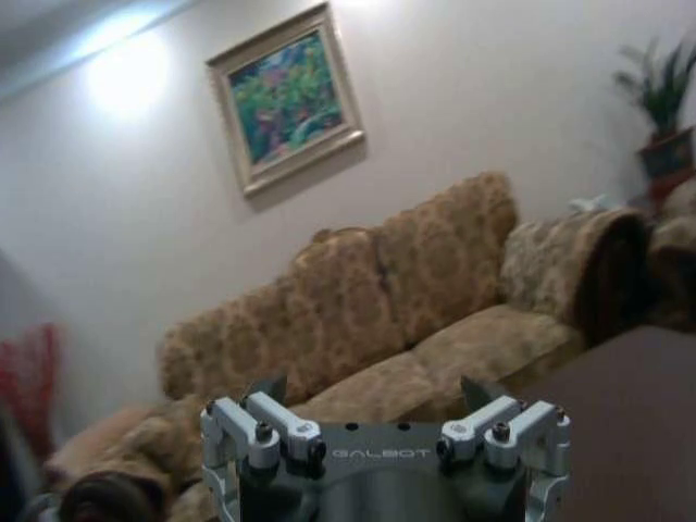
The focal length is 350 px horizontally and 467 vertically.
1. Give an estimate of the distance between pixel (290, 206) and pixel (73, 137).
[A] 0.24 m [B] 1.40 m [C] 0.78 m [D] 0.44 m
B
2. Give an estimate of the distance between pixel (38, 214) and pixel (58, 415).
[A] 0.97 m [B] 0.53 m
A
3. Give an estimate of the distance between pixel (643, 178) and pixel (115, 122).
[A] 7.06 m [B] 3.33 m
B
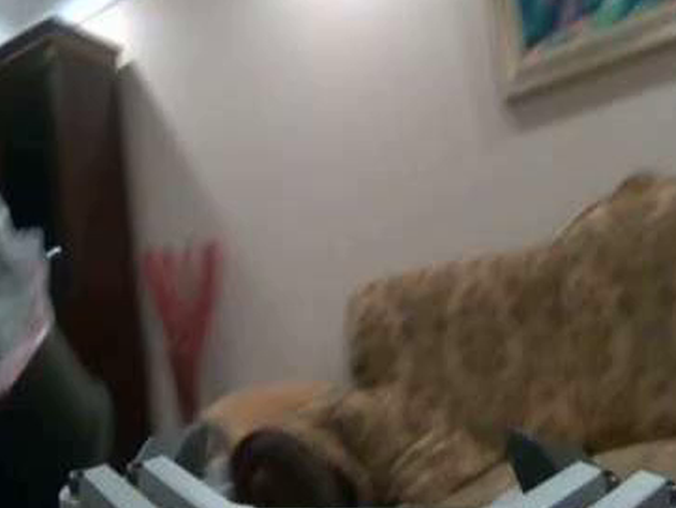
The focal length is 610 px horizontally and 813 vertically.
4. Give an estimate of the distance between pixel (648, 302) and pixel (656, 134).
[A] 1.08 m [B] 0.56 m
B
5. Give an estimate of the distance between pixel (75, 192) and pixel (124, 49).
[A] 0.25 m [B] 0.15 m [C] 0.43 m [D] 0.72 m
D
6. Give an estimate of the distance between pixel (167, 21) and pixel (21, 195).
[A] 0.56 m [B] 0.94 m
B
